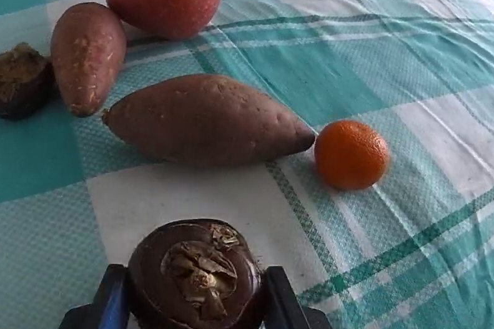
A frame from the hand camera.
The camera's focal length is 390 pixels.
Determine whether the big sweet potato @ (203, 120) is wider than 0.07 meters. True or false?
False
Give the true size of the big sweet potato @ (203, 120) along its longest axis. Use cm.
Roughly 8.0 centimeters
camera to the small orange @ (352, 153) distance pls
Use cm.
Roughly 15.3 centimeters
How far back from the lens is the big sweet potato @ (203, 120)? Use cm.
Roughly 14.8 centimeters
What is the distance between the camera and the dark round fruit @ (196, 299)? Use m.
Roughly 0.099 meters
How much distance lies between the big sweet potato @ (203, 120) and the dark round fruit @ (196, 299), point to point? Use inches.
Roughly 2.9 inches
